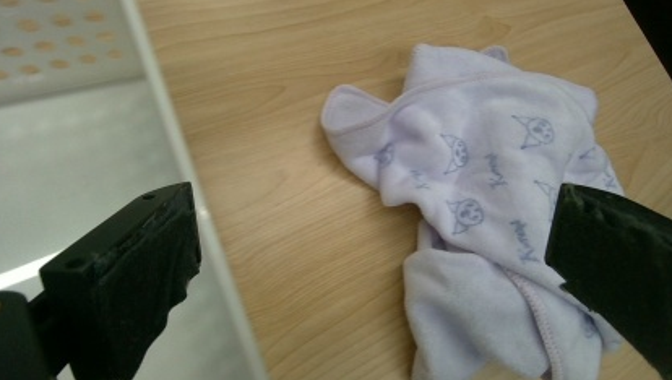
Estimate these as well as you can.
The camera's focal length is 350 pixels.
<question>Estimate how far from the lens the spot at pixel (445, 150) is. Round it. Write numbers in words.</question>
<answer>twenty-three centimetres</answer>
<question>Estimate how far from the lens the spot at pixel (38, 255) is. Round it. Write numbers in words.</question>
<answer>twenty centimetres</answer>
<question>Estimate how far from the lens the spot at pixel (520, 86) is. Round it. Write numbers in words.</question>
<answer>twenty-four centimetres</answer>
<question>Estimate how far from the lens the spot at pixel (538, 13) is. Round it. Write numbers in words.</question>
<answer>thirty-five centimetres</answer>
<question>Estimate how far from the lens the spot at pixel (288, 73) is. Round it. Write numbers in words.</question>
<answer>twenty-six centimetres</answer>
<question>Estimate how far from the lens the spot at pixel (404, 210) is. Round it. Write numbers in words.</question>
<answer>twenty-six centimetres</answer>
<question>Is the spot at pixel (75, 205) nearer than 33 centimetres to the camera or not?</question>
<answer>yes</answer>
